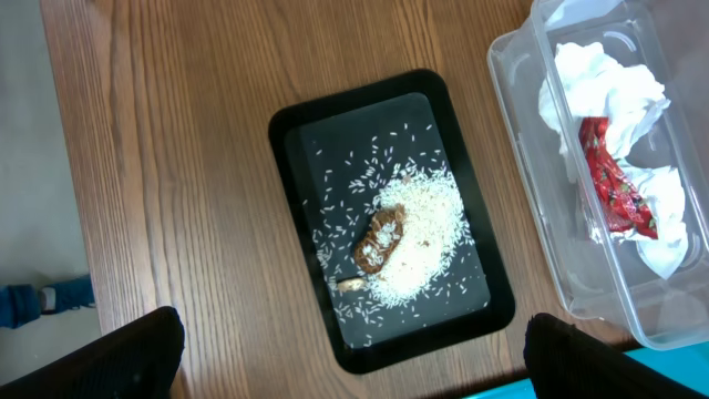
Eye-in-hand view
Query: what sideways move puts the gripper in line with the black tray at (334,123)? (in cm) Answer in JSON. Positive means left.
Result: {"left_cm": 2.4}
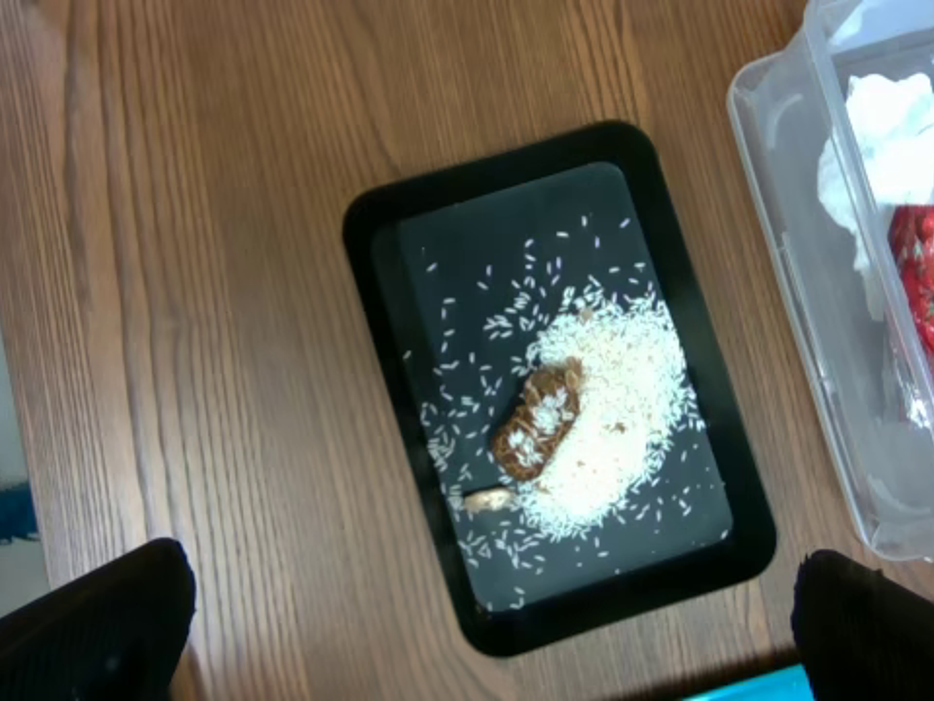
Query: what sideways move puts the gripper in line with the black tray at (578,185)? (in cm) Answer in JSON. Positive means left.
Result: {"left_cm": -5.1}
